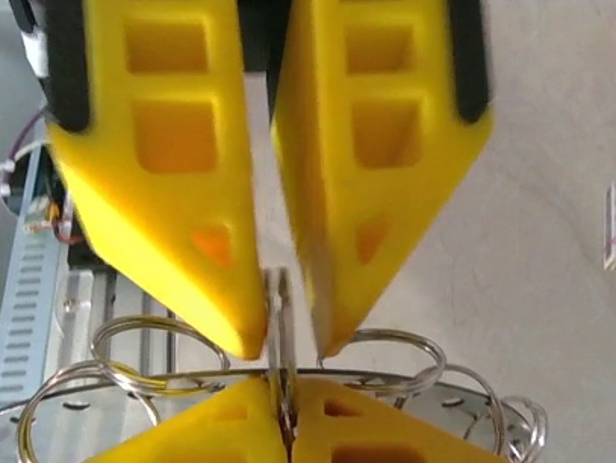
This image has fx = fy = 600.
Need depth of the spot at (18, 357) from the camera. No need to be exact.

44 cm.

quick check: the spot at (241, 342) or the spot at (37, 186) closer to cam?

The spot at (241, 342).

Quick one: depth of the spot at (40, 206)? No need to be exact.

51 cm.

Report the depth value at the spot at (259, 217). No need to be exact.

52 cm.

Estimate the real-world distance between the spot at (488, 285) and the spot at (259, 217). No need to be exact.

20 cm.

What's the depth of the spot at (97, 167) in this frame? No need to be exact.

7 cm.

